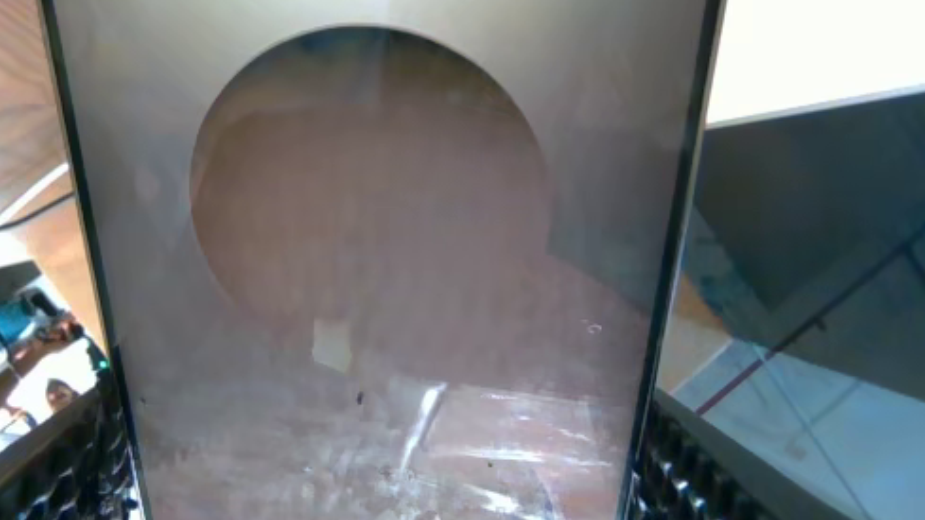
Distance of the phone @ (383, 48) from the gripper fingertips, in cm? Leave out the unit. 5.7
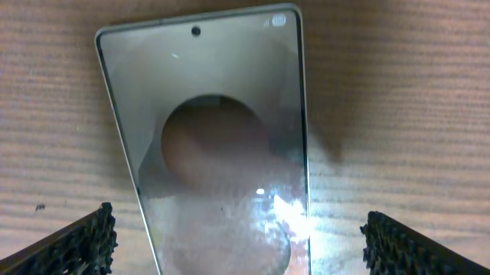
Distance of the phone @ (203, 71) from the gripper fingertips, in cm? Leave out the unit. 6.2
